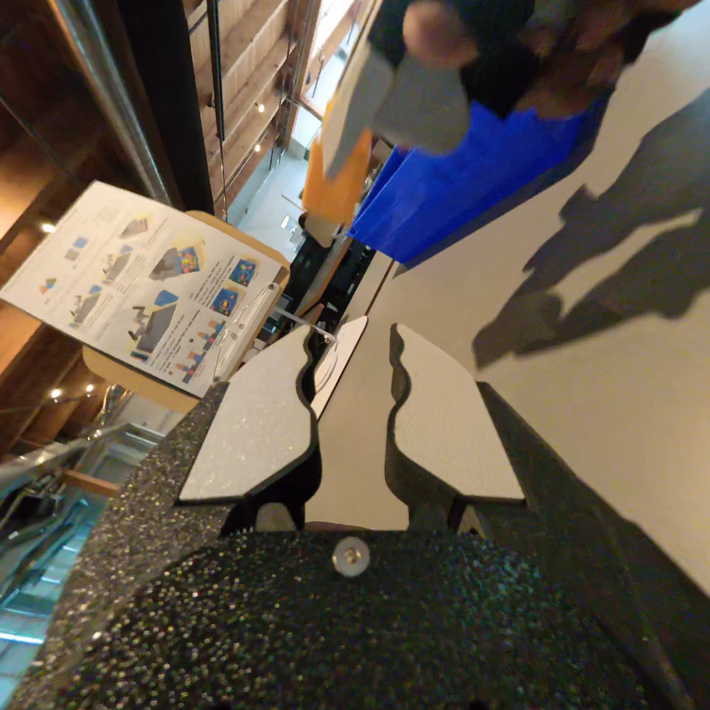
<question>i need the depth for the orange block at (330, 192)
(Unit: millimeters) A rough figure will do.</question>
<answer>169mm</answer>
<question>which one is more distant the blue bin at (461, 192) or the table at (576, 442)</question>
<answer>The blue bin</answer>
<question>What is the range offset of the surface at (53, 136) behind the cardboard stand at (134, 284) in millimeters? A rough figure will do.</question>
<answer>2119mm</answer>
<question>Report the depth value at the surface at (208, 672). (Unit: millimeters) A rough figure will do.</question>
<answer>38mm</answer>
